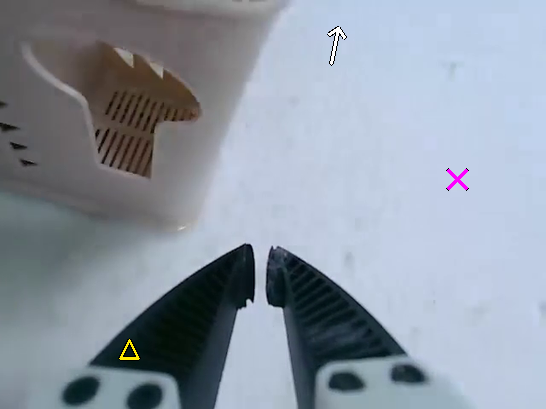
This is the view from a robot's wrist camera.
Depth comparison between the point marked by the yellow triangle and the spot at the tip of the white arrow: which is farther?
the spot at the tip of the white arrow
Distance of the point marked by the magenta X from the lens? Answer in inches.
11.7 inches
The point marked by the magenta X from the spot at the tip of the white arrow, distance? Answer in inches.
5.9 inches
